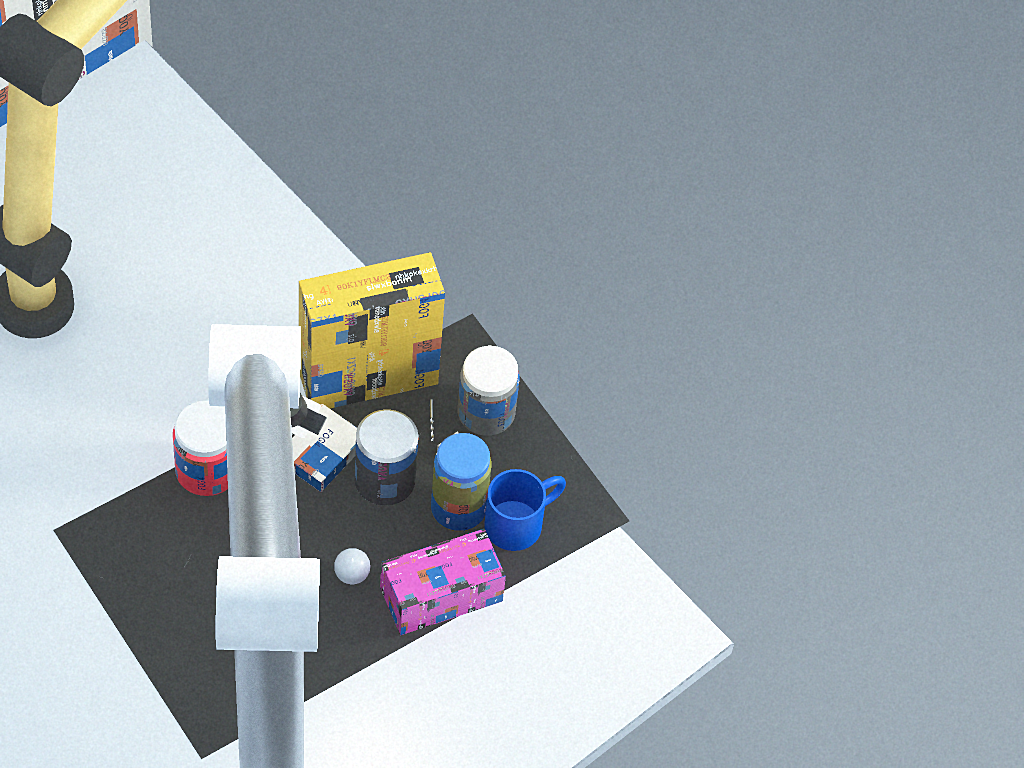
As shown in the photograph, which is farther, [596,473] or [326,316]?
[596,473]

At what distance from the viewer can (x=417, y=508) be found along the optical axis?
3.528m

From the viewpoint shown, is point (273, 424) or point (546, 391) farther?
point (546, 391)

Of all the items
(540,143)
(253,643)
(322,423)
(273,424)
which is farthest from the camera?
(540,143)

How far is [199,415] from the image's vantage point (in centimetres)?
345.4

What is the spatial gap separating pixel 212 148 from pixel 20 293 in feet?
1.190

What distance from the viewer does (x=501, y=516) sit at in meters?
3.444

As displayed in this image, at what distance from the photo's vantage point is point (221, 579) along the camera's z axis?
2.715 metres

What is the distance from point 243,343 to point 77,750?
0.572 meters

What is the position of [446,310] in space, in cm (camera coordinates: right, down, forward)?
(-9.9, -11.1, 441.6)

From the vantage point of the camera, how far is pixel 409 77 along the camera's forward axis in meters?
4.645

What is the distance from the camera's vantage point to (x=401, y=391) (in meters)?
3.610

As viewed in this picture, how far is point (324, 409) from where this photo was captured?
356.3 centimetres

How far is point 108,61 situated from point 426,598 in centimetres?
92.8

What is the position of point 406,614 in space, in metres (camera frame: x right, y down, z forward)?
(-0.123, 0.268, 3.394)

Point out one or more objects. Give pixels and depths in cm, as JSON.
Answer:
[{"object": "can", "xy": [386, 457], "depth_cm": 343.5}, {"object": "mug", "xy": [518, 508], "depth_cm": 353.2}]

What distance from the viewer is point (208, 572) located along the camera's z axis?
136.39 inches

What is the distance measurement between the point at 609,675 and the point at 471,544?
0.223 meters
